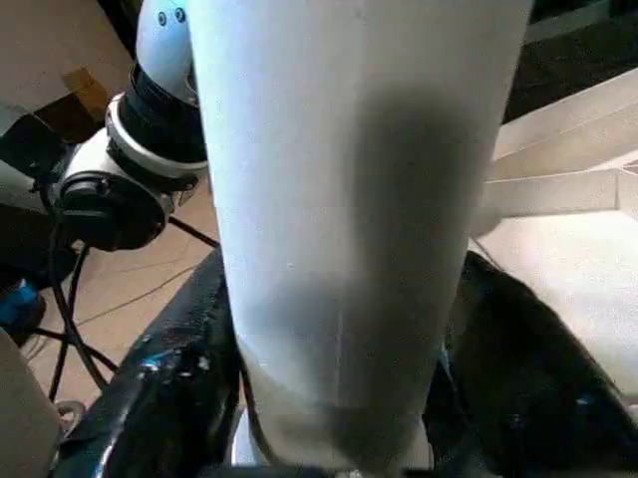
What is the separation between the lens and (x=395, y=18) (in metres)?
0.040

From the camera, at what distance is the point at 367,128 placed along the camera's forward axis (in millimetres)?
45

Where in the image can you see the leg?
[339, 220]
